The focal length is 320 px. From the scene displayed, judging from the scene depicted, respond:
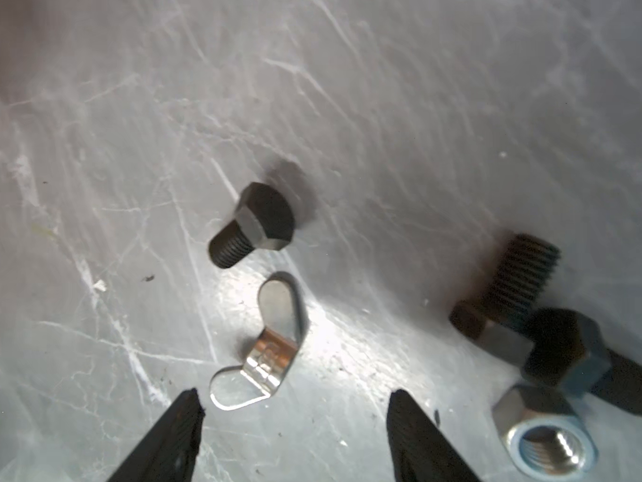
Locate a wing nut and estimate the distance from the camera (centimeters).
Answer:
(268,347), 12.3 centimeters

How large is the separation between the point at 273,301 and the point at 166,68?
0.098 metres

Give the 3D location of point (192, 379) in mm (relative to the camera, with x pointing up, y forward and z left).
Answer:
(-63, 153, 63)

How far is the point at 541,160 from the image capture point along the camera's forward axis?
102 millimetres

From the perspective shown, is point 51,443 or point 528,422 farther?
point 51,443

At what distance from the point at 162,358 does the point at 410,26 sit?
0.169 m

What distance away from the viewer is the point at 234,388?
12.9cm

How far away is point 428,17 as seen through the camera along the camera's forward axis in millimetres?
99

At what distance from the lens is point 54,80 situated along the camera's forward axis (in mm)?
134

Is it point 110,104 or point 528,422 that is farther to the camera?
point 110,104

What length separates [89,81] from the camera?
0.130 meters

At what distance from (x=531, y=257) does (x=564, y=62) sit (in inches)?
2.10

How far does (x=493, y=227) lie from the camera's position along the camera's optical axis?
109 millimetres

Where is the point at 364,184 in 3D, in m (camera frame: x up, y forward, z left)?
(0.019, 0.115, -0.015)

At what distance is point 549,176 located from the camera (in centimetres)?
10.3

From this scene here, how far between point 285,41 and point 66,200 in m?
0.130

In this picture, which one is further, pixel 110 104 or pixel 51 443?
pixel 51 443

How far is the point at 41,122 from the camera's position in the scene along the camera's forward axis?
0.141 metres
